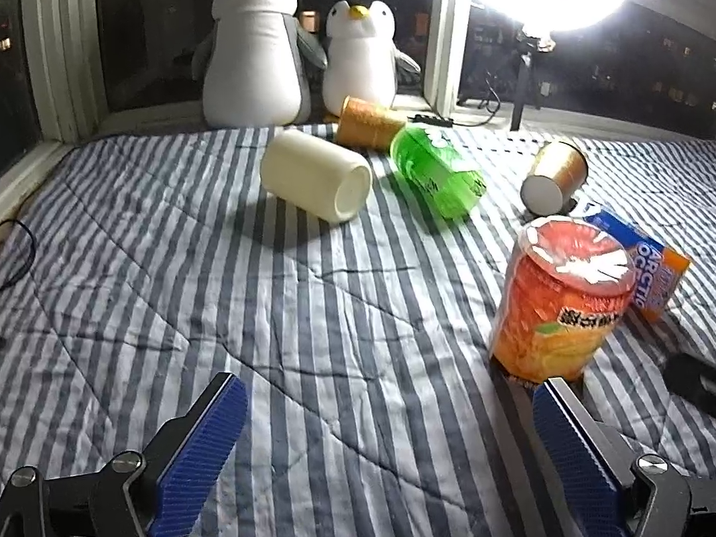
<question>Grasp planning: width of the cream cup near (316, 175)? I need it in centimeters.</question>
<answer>7.4 centimeters</answer>
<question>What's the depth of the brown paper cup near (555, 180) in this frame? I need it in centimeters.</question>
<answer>42.3 centimeters</answer>
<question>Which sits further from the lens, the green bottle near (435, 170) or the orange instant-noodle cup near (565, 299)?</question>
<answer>The green bottle</answer>
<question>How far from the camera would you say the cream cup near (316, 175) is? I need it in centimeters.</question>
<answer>38.1 centimeters</answer>
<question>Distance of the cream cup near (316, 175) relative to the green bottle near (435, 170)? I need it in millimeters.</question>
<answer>124 millimeters</answer>
